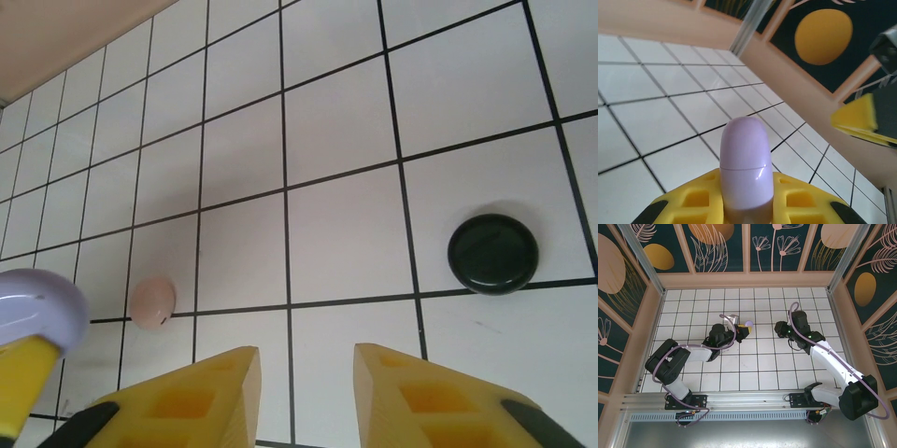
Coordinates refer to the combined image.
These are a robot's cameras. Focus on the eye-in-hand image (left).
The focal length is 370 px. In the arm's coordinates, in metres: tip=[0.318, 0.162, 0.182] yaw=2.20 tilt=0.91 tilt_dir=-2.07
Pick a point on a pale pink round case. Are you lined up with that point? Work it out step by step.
Pale pink round case: at (152, 302)
Spot straight below the gripper: (436, 354)
Gap right in the picture ≈ -0.243 m
Gap up in the picture ≈ 0.050 m
Picture right, in the arm's axes = (cos(yaw), sin(yaw)) = (cos(2.20), sin(2.20)) = (-0.589, 0.808)
Picture up, in the arm's axes = (-sin(yaw), cos(yaw)) = (-0.808, -0.589)
Move = gap right * picture right + gap up * picture up = -0.243 * (-0.589, 0.808) + 0.050 * (-0.808, -0.589) = (0.103, -0.226) m
Goal = tip + move = (0.318, 0.162) + (0.103, -0.226) = (0.421, -0.064) m
Length of the move = sqrt(0.103^2 + (-0.226)^2) = 0.248 m
Lined up (within 0.02 m)? 0.248 >= 0.02, so no
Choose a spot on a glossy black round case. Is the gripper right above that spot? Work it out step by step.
Glossy black round case: at (493, 253)
Spot straight below the gripper: (436, 354)
Gap right in the picture ≈ 0.043 m
Gap up in the picture ≈ 0.056 m
Picture right, in the arm's axes = (cos(yaw), sin(yaw)) = (cos(2.20), sin(2.20)) = (-0.589, 0.808)
Picture up, in the arm's axes = (-sin(yaw), cos(yaw)) = (-0.808, -0.589)
Move = gap right * picture right + gap up * picture up = 0.043 * (-0.589, 0.808) + 0.056 * (-0.808, -0.589) = (-0.071, 0.002) m
Goal = tip + move = (0.318, 0.162) + (-0.071, 0.002) = (0.247, 0.164) m
Length of the move = sqrt((-0.071)^2 + 0.002^2) = 0.071 m
Lined up (within 0.02 m)? 0.071 >= 0.02, so no
